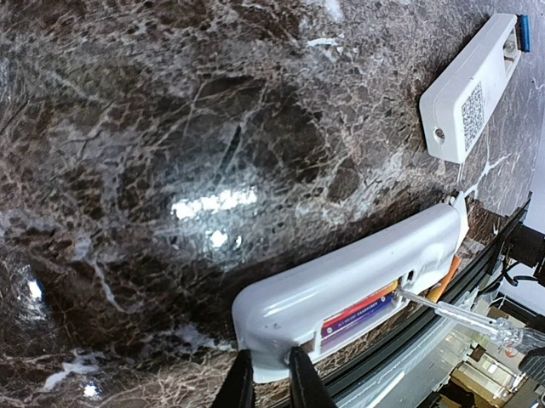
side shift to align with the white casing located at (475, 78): right: 10 cm
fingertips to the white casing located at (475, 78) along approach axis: 6 cm
